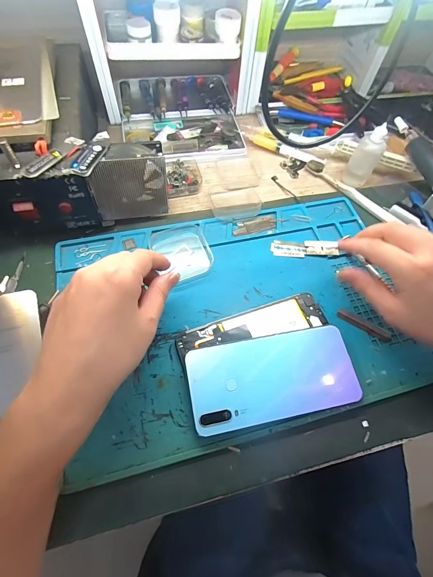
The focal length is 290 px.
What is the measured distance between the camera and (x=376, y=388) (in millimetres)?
273

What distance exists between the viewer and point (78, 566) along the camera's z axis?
642mm

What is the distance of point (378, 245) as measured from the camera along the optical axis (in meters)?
0.258

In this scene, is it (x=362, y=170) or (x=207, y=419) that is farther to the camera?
(x=362, y=170)

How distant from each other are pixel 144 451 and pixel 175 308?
0.131 metres

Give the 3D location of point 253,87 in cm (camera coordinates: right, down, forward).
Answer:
(5.7, -30.5, 43.3)

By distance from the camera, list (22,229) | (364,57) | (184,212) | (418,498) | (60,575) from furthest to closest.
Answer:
(418,498) → (60,575) → (364,57) → (184,212) → (22,229)

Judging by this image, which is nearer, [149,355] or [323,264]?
[149,355]

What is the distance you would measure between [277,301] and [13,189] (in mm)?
280

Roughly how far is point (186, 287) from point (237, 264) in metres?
0.066

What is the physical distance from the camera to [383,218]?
1.231ft

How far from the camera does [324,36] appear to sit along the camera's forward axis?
1.669 feet

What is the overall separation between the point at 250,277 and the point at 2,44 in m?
0.385

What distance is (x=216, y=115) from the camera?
17.95 inches

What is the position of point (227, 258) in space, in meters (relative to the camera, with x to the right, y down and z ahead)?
(0.012, -0.035, 0.332)

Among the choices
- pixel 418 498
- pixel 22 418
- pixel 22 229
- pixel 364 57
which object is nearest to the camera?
pixel 22 418

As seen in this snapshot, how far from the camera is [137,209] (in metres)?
0.341

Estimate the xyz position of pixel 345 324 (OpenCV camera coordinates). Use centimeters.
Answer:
(13.6, 3.8, 30.1)

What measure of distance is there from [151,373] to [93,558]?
717 mm

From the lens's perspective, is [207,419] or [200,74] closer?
[207,419]

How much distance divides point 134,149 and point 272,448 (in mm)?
314

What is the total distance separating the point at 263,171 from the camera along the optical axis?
41.1 centimetres

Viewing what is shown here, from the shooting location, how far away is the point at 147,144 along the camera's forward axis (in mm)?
298
